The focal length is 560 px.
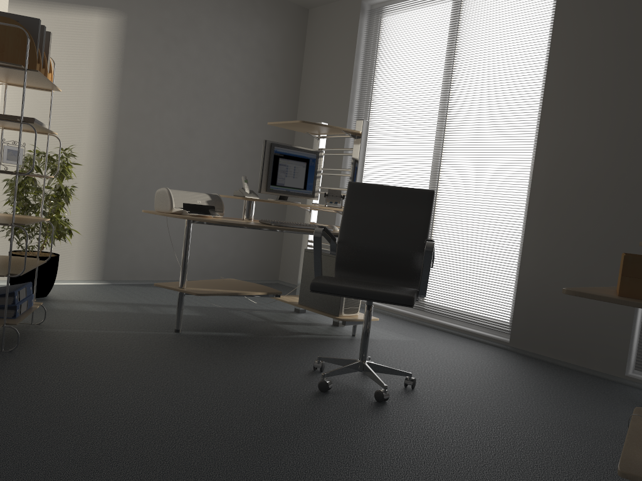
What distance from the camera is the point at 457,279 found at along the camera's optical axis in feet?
15.3

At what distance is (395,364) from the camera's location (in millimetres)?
3331

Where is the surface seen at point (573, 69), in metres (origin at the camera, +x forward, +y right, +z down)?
(3.84, 1.74, -1.18)

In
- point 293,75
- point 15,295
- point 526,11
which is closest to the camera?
point 15,295

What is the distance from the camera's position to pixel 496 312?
439 cm

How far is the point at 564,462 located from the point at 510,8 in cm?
346

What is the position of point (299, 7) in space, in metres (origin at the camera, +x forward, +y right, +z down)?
(5.92, -0.22, -2.48)

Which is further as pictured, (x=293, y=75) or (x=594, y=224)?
(x=293, y=75)

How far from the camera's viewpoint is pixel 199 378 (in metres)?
2.66

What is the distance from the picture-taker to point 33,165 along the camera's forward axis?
8.83ft

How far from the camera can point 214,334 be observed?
3549 millimetres

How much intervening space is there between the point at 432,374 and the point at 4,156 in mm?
2586

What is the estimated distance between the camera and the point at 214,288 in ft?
11.8

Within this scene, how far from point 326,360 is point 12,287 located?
1.74 metres

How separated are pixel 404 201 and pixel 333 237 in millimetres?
449

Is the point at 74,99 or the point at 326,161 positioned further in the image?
the point at 326,161

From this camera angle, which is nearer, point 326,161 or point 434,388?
point 434,388

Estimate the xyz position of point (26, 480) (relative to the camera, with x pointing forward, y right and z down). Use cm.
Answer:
(160, -85, 69)

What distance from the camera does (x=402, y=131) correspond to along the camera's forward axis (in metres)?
5.19

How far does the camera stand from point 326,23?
18.9ft

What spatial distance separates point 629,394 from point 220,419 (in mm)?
2447

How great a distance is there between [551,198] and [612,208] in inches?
16.4

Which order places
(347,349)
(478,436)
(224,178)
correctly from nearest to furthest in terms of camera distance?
(478,436) < (347,349) < (224,178)
